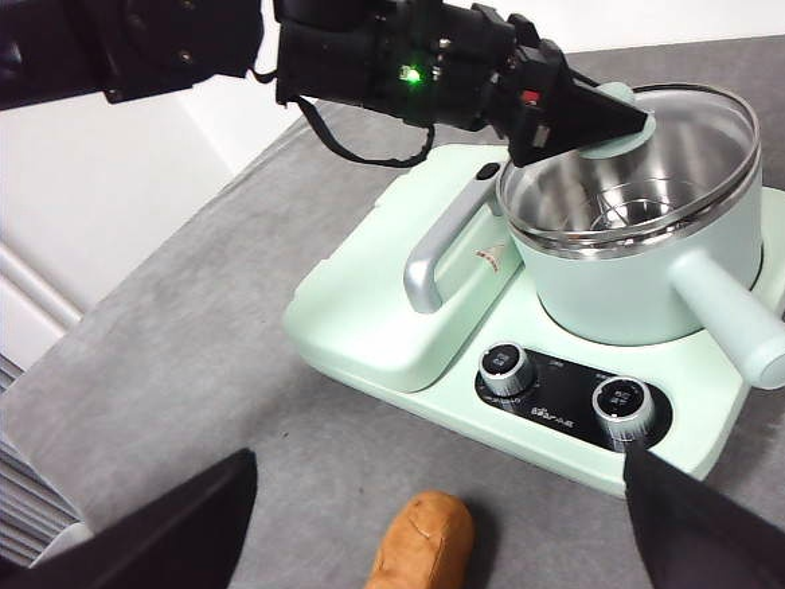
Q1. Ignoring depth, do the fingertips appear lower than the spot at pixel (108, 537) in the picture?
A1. no

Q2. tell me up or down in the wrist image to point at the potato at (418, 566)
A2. down

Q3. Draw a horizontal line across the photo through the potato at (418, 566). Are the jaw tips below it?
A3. no

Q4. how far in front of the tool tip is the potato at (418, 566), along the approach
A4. 18.2 centimeters

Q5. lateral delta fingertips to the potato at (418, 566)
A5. left by 1.3 centimeters

